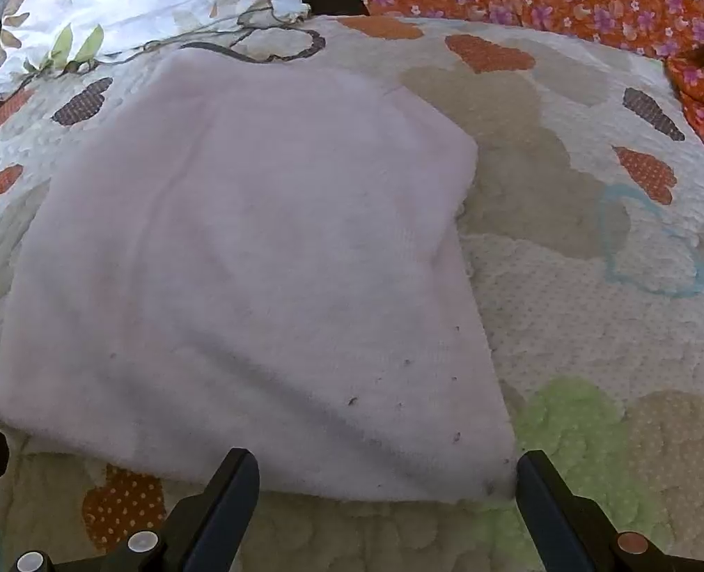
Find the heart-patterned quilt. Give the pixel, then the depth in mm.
x=636, y=418, 157 mm

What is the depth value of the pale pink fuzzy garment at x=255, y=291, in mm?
144 mm

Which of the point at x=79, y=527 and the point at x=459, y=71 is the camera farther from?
the point at x=459, y=71

